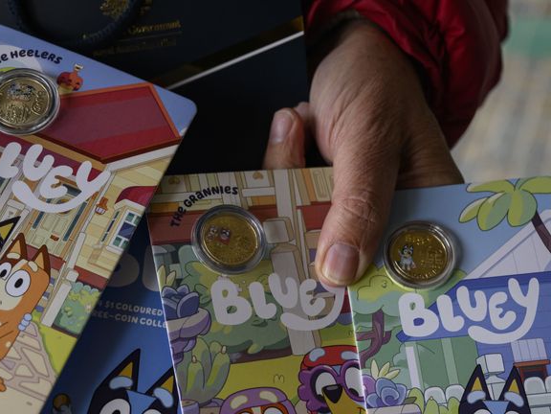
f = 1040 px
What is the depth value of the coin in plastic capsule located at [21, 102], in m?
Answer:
~0.420 m
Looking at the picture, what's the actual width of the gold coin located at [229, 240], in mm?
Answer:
~27 mm
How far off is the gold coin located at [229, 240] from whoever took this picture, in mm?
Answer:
~417 mm
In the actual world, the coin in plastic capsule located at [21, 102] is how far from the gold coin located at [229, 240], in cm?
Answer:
~10.1 cm
